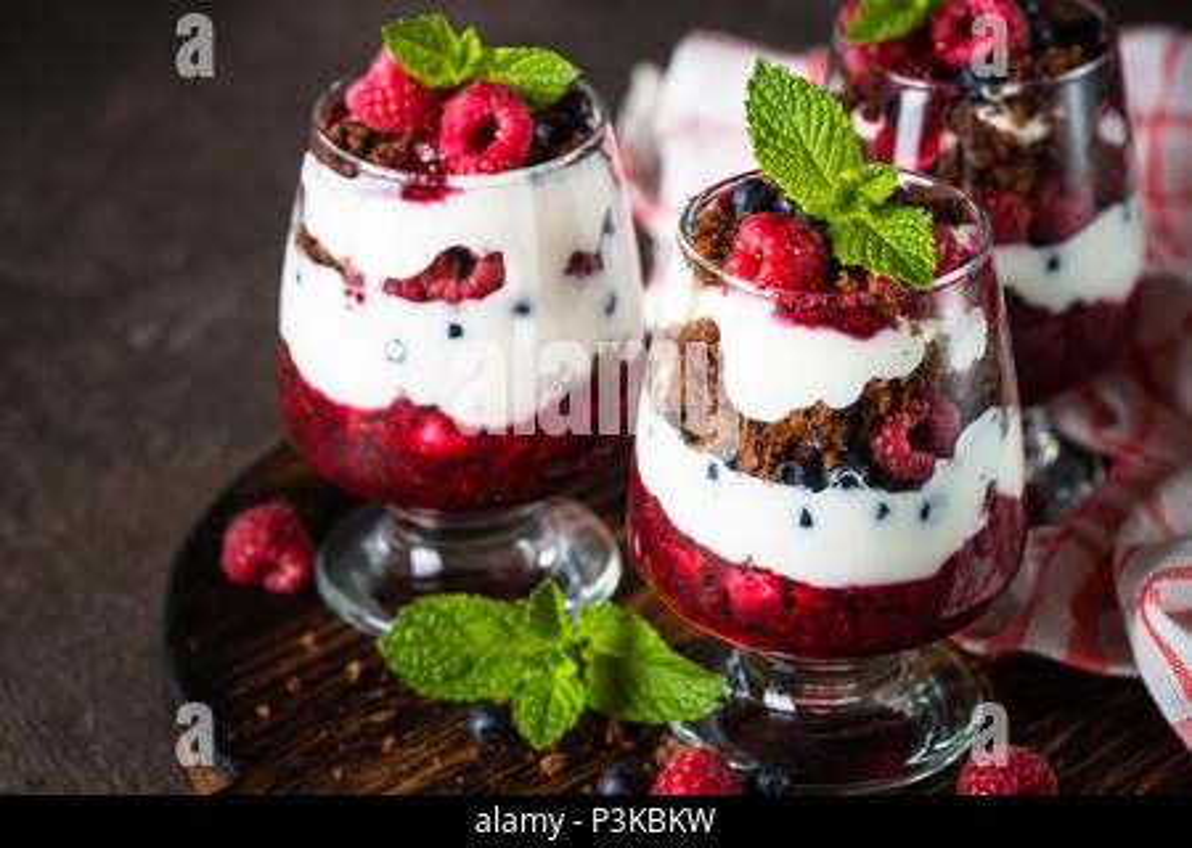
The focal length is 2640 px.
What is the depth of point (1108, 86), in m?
0.612
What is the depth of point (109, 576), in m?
0.667
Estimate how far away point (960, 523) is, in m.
0.527
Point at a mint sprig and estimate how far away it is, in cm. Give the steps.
Location: (544, 661)
Edges: (382, 637), (721, 690)
Size in the image = √((721 − 382)² + (690 − 637)²) = 343 px
Real size ≈ 7.2 cm
Depth = focal length × real size ÷ size in the image = 2640 × 7.2 ÷ 343 = 55.4 cm
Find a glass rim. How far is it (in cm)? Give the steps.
Location: (835, 295)
Edges: (679, 245), (992, 253)
Size in the image = √((992 − 679)² + (253 − 245)²) = 313 px
Real size ≈ 6.0 cm
Depth = focal length × real size ÷ size in the image = 2640 × 6.0 ÷ 313 = 50.6 cm
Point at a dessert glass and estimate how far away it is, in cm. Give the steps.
Location: (825, 507)
Edges: (745, 178), (846, 788)
Size in the image = √((846 − 745)² + (788 − 178)²) = 618 px
Real size ≈ 12.3 cm
Depth = focal length × real size ÷ size in the image = 2640 × 12.3 ÷ 618 = 52.5 cm
